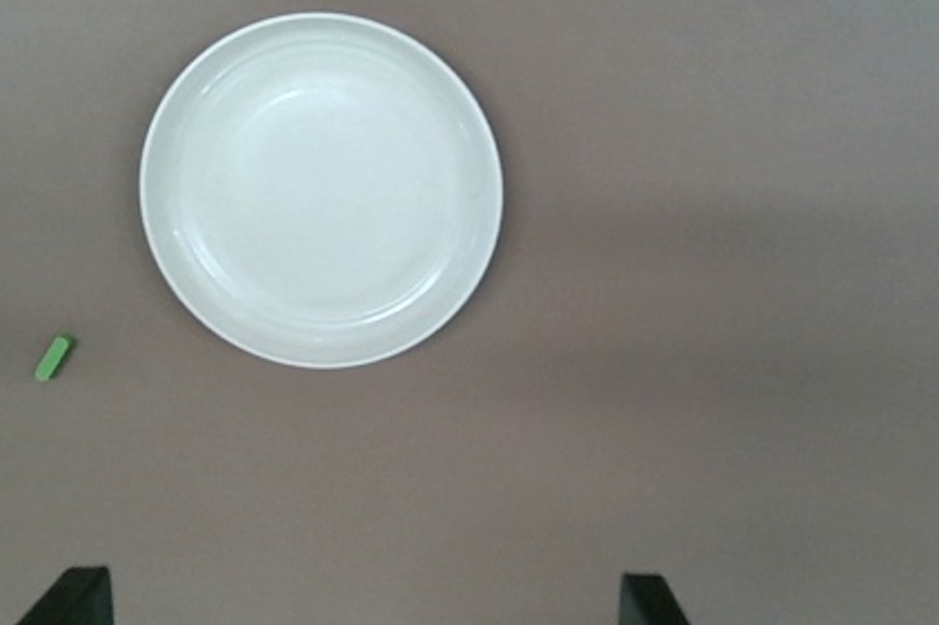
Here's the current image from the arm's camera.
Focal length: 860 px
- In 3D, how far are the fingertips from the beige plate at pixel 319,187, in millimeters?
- The beige plate at pixel 319,187 is 352 mm away.
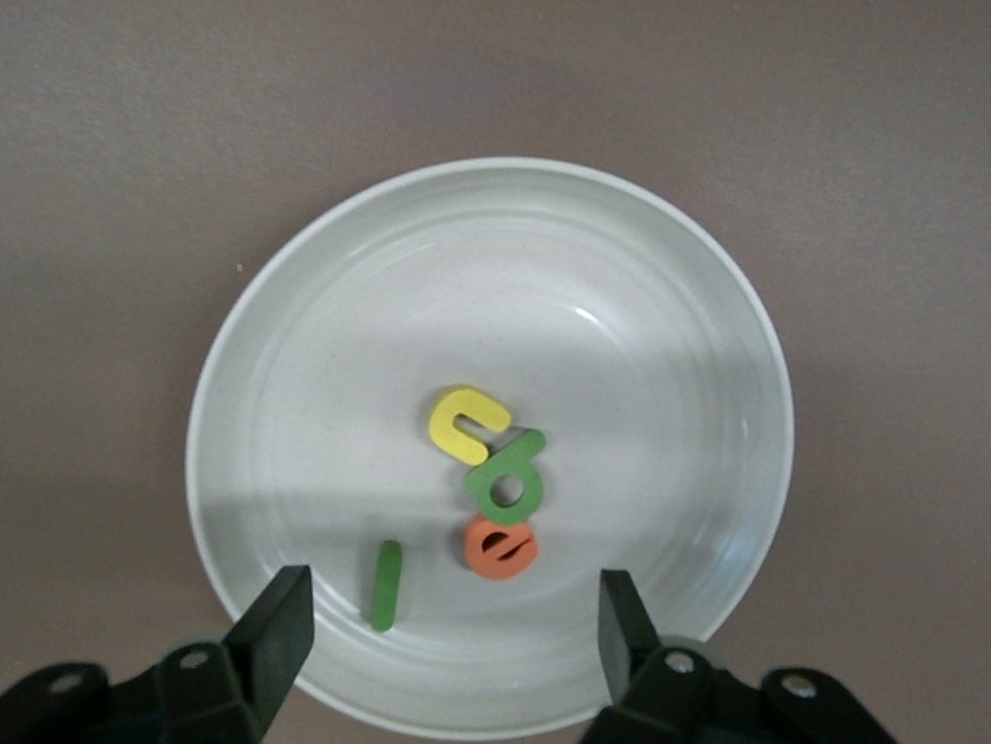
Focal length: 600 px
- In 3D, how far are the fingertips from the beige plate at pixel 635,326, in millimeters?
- The beige plate at pixel 635,326 is 107 mm away.
